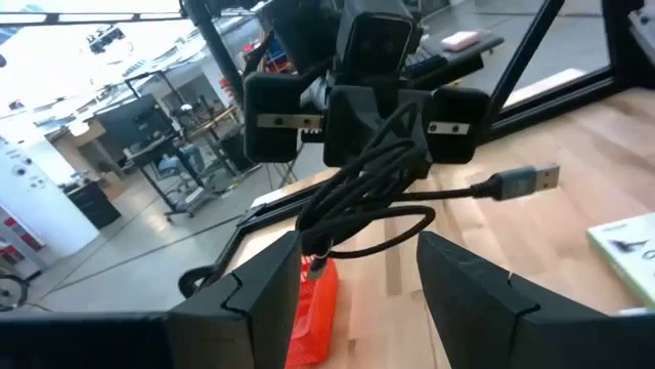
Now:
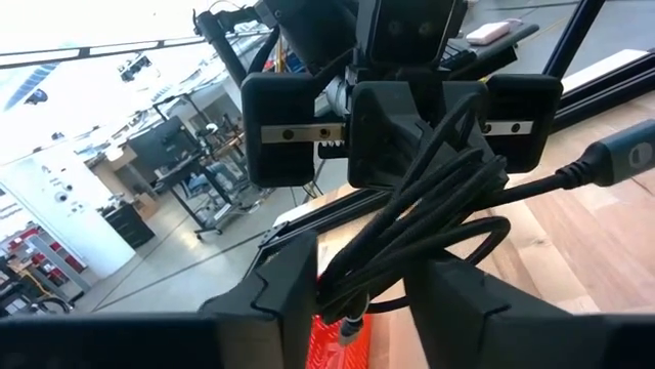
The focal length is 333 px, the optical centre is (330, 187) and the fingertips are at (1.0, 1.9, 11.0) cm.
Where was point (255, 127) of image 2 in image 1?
[253, 114]
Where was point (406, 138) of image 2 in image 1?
[367, 131]
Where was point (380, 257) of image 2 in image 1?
[335, 215]
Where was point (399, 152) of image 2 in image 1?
[363, 141]
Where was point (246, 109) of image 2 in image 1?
[247, 100]
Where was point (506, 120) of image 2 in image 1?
[448, 122]
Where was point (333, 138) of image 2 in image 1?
[313, 127]
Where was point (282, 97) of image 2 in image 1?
[276, 93]
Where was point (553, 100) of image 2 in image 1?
[486, 112]
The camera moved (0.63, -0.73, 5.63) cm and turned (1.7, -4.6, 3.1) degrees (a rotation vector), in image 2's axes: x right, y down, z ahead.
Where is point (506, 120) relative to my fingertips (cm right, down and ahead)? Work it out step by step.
In image 1: (448, 122)
Lens distortion: small
Without the rotation = (448, 122) rotated by (-1.7, 4.6, -3.1) degrees = (475, 123)
Parallax in x = 475 − 506 = -31 px
Pixels from centre = 475 − 330 = 145 px
Depth = (focal length × move right − pixels from centre × move ahead) / parallax = (333 × 0.63 − 145 × 5.63) / (-31) = (209.79 − 816.35) / (-31) = -606.56 / (-31) = 19.6 cm
Right of the camera = (x − centre x) × depth / focal length = (506 − 330) × 19.6 / 333 = 10.4 cm
Down from the camera = (y − centre y) × depth / focal length = (120 − 187) × 19.6 / 333 = -3.9 cm
Offset = (right, down, depth) − fingertips = (10.4, -3.9, 19.6) − (1.0, 1.9, 11.0) = (9.4, -5.8, 8.6) cm
Would the fingertips close on that exact spot? no
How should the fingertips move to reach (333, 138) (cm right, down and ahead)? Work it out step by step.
In image 1: (313, 127)
Lens distortion: small
Without the rotation = (313, 127) rotated by (-1.7, 4.6, -3.1) degrees = (337, 137)
Parallax in x = 337 − 333 = 4 px, too small to triangulate
Estimated depth ≈ 18.7 cm
Right of the camera = (x − centre x) × depth / focal length = (333 − 330) × 18.7 / 333 = 0.2 cm
Down from the camera = (y − centre y) × depth / focal length = (138 − 187) × 18.7 / 333 = -2.8 cm
Offset = (right, down, depth) − fingertips = (0.2, -2.8, 18.7) − (1.0, 1.9, 11.0) = (-0.8, -4.7, 7.7) cm
Would the fingertips close on that exact spot? no
